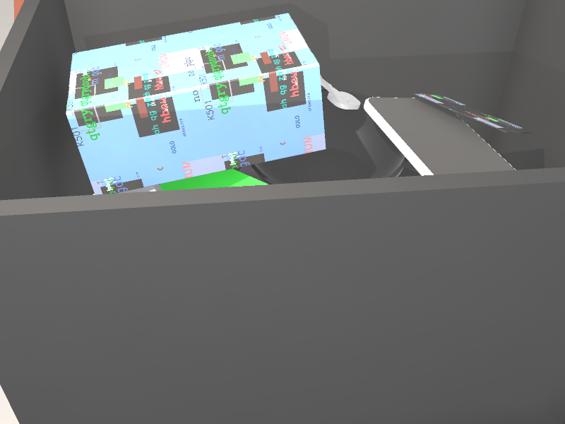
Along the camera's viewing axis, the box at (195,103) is 41.8 cm out.
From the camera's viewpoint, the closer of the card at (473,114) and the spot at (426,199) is the spot at (426,199).
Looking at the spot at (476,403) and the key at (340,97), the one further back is the key at (340,97).
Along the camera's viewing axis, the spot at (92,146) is 42.1 cm out.
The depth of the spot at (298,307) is 33.6 cm.
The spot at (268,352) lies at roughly 35.9 cm from the camera.
